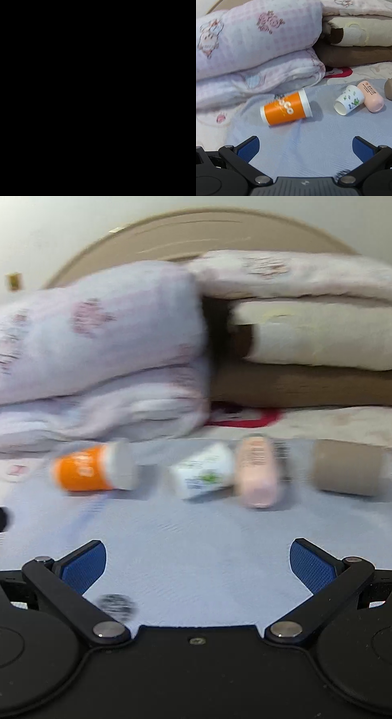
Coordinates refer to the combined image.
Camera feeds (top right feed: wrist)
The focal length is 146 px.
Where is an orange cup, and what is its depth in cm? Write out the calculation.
Pixel: (286, 109)
Edge pixels: (261, 118), (308, 102)
Size in pixels = sqrt((308 - 261)**2 + (118 - 102)**2) = 50 px
True size ~ 13.6 cm
Depth = focal length * true size / size in pixels = 146 * 13.6 / 50 = 39.7 cm
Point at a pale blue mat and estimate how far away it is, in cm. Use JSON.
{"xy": [322, 139], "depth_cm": 37.4}
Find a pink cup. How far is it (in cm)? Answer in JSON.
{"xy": [373, 99], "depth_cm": 40.2}
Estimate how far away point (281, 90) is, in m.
0.549
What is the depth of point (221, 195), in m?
0.044
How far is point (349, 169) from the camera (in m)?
0.301
